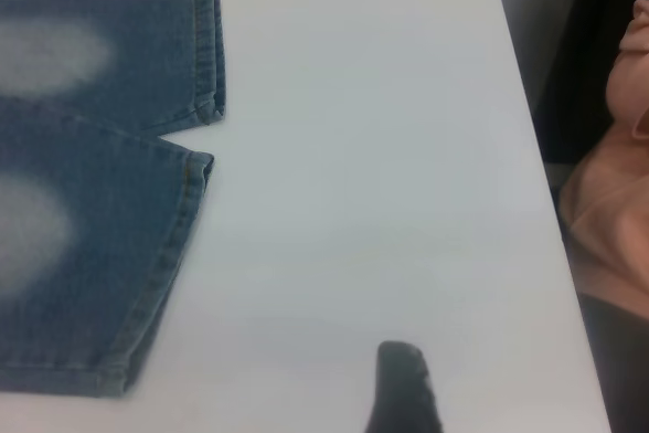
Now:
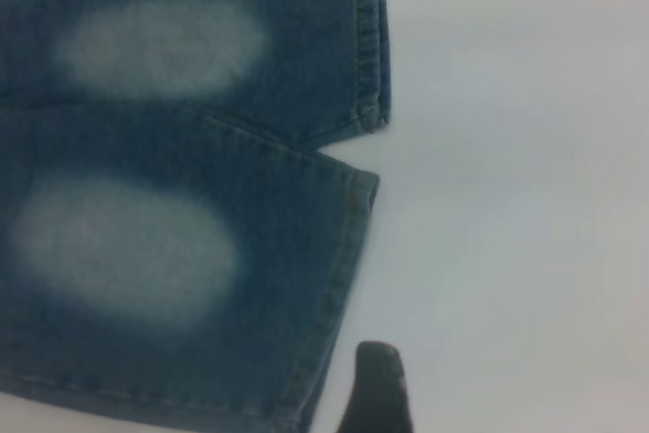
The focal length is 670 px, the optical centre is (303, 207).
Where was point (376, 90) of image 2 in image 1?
[212, 90]
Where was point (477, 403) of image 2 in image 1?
[303, 337]
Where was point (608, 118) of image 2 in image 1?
[408, 110]
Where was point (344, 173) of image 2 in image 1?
[181, 153]
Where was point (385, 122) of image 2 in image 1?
[221, 114]
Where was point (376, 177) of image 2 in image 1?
[211, 156]
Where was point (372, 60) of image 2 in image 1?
[209, 68]
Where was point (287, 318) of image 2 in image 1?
[120, 277]
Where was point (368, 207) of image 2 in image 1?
[203, 180]
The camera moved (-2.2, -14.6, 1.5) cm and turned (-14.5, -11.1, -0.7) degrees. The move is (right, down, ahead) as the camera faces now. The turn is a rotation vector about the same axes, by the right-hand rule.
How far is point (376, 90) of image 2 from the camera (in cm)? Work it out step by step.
Match in image 1: (212, 90)
Lens distortion: small
Without the rotation = (212, 90) rotated by (14.5, 11.1, 0.7) degrees = (344, -96)
Parallax in y = -96 - 90 = -186 px
Pixels from centre = -96 - 207 = -303 px
Depth = (focal length × move down - pixels from centre × move ahead) / parallax = (670 × (-14.6) - (-303) × 1.5) / (-186) = (-9782 - (-454.5)) / (-186) = -9327.5 / (-186) = 50.1 cm
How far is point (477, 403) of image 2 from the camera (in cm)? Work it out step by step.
Match in image 1: (303, 337)
Lens distortion: small
Without the rotation = (303, 337) rotated by (14.5, 11.1, 0.7) degrees = (433, 167)
Parallax in y = 167 - 403 = -236 px
Pixels from centre = 167 - 207 = -40 px
Depth = (focal length × move down - pixels from centre × move ahead) / parallax = (670 × (-14.6) - (-40) × 1.5) / (-236) = (-9782 - (-60)) / (-236) = -9722 / (-236) = 41.2 cm
